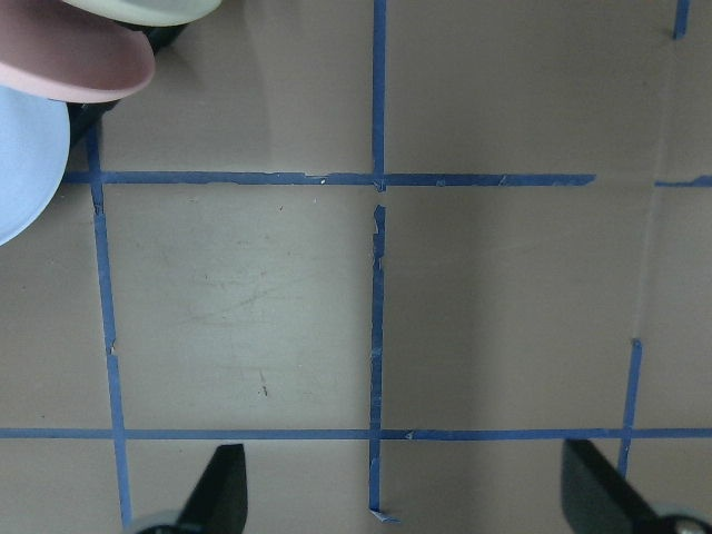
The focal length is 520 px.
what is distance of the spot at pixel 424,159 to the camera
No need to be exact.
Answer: About 435 millimeters.
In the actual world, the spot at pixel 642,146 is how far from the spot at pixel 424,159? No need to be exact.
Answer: About 184 millimeters.
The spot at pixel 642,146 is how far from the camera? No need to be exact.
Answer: About 433 millimeters.
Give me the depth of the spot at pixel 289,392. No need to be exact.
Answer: About 478 millimeters.
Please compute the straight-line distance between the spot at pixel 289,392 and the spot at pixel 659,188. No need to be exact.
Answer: About 371 millimeters.
